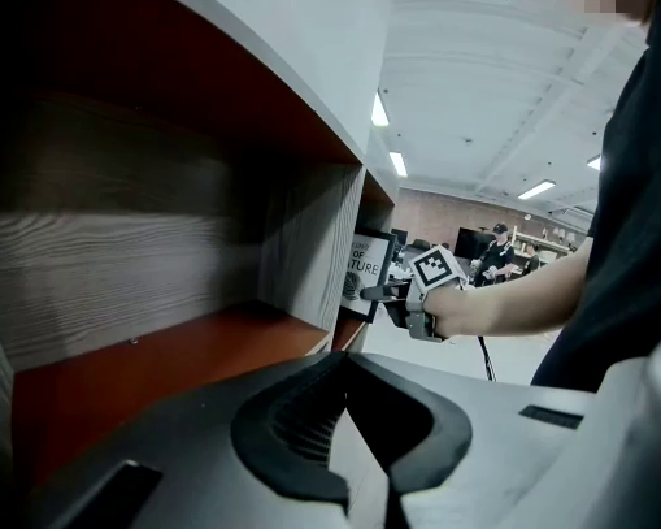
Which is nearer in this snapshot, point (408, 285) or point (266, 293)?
point (266, 293)

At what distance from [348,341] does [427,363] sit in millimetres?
1930

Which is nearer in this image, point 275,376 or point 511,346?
point 275,376

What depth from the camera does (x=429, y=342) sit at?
2.16 metres

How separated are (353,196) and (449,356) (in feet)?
7.90

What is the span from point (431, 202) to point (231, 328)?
17.115ft

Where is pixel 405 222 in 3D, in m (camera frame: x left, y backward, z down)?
(-1.894, -4.651, -1.050)

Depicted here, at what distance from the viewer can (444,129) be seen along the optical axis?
7.509 ft

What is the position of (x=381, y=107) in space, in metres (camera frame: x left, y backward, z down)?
(-0.497, -1.630, -1.616)

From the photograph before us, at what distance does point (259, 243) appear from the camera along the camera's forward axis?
0.893ft

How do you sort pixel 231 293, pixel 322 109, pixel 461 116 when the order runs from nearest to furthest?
pixel 322 109 → pixel 231 293 → pixel 461 116

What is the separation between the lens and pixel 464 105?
1648 millimetres

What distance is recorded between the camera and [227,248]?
230mm

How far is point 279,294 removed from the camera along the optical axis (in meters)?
0.27

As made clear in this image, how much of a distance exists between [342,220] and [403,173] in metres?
4.39

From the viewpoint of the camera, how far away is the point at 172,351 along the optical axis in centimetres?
14.8

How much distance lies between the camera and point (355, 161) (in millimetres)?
192

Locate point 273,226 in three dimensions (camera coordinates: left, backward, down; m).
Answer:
(0.079, -0.263, -0.052)

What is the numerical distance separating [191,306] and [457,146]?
391.3 centimetres

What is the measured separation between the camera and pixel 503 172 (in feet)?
9.10

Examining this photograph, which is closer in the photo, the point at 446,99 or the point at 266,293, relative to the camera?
the point at 266,293

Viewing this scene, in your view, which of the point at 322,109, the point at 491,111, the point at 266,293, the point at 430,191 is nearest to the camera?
the point at 322,109

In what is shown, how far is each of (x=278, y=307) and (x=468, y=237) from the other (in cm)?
502.5
